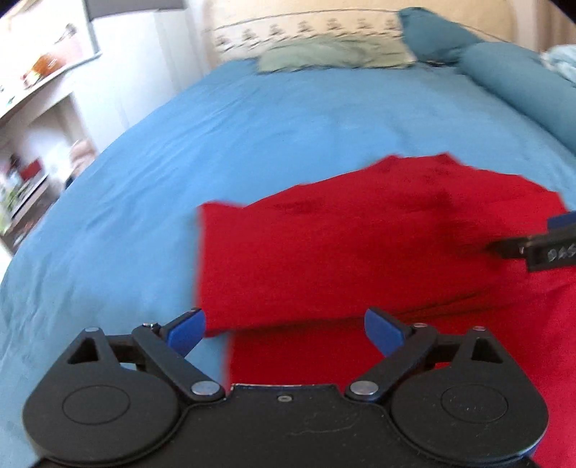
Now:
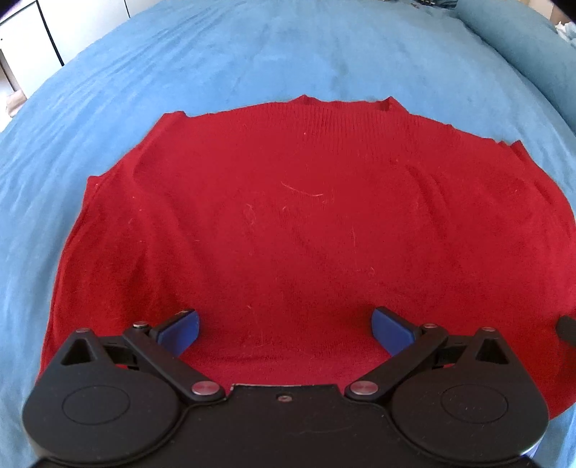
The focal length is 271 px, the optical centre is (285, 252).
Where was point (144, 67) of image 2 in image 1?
[240, 130]
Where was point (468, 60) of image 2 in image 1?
[482, 111]
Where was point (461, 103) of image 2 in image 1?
[486, 148]
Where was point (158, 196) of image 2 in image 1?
[323, 213]
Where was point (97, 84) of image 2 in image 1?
[194, 140]
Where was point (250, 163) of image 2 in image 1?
[380, 194]
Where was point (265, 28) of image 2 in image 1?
[330, 102]
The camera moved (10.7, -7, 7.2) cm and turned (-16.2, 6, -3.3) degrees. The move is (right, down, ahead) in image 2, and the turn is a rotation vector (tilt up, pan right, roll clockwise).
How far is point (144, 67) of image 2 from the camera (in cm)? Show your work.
Same point in image 1: (240, 130)
Lens distortion: too large to triangulate
Depth ≈ 30.5 cm
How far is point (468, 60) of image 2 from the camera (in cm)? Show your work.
Same point in image 1: (482, 111)
Lens distortion: too large to triangulate
Depth ≈ 32.7 cm
